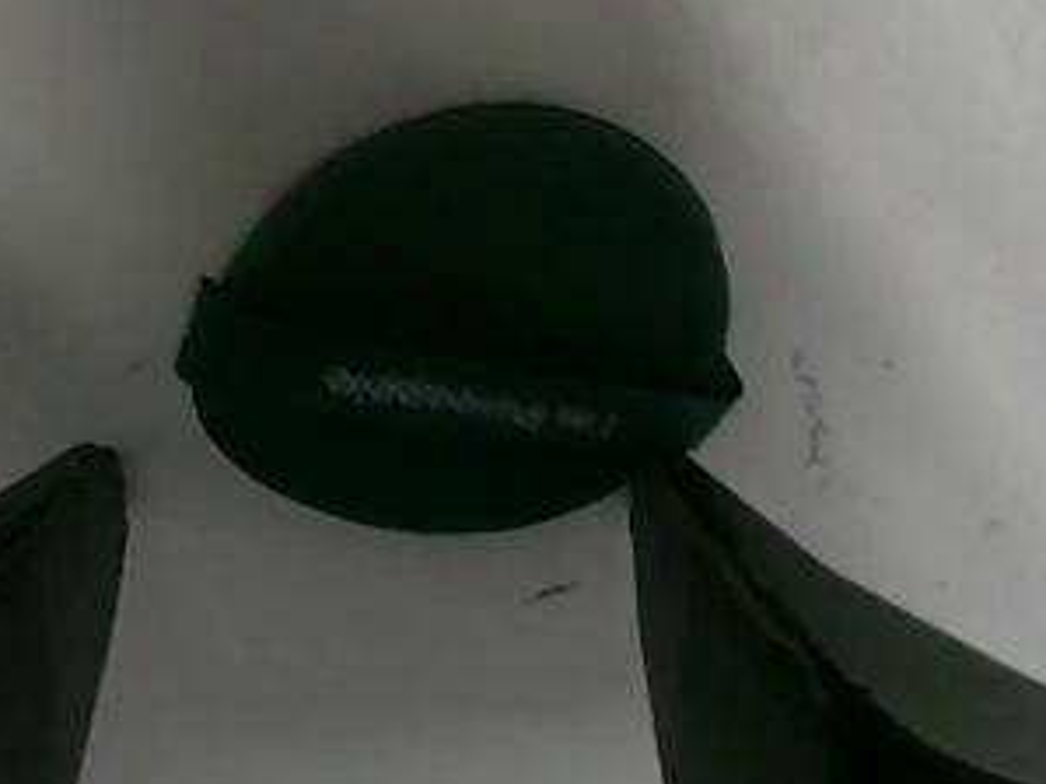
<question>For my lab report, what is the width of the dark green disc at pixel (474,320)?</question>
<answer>Roughly 0.053 meters.</answer>
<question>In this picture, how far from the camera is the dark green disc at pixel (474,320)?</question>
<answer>Roughly 0.129 meters.</answer>
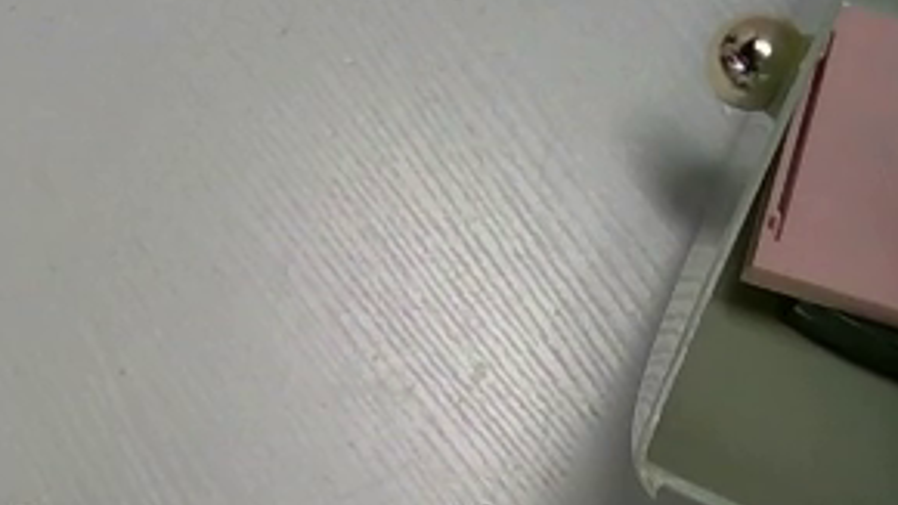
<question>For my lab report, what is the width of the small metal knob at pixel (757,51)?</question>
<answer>Roughly 0.020 meters.</answer>
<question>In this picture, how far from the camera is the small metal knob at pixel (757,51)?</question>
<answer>Roughly 0.279 meters.</answer>
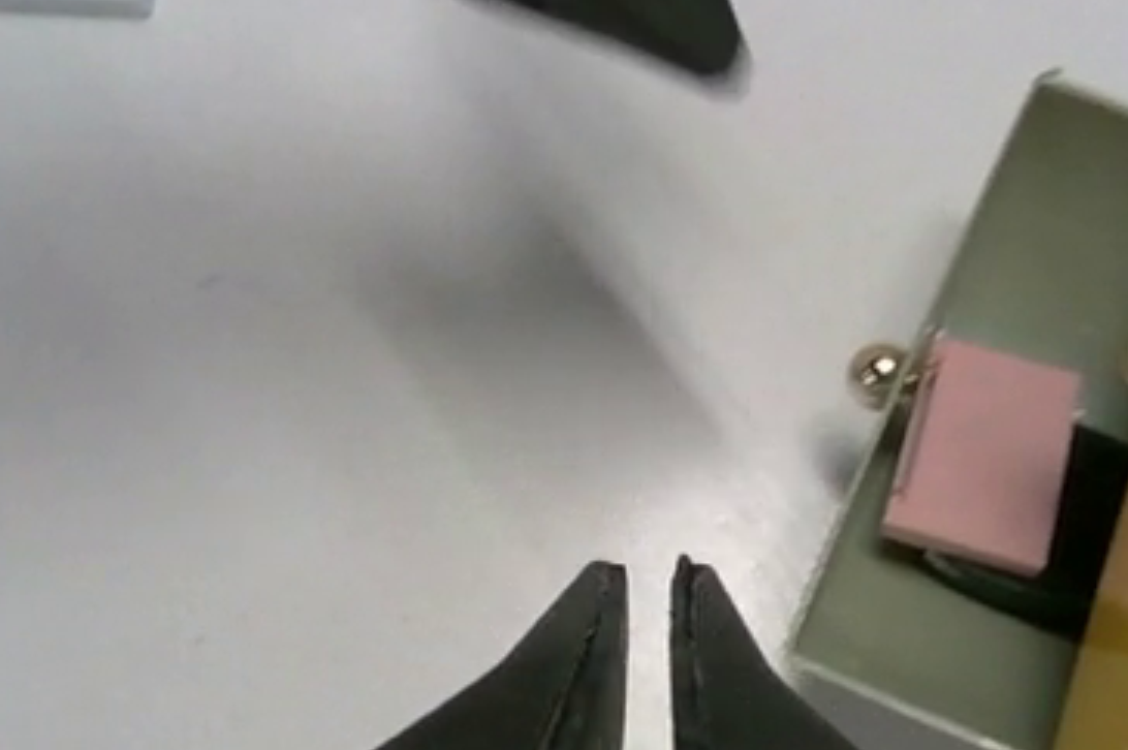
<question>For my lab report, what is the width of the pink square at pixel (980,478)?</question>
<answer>Roughly 0.052 meters.</answer>
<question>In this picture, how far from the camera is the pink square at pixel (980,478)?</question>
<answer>Roughly 0.386 meters.</answer>
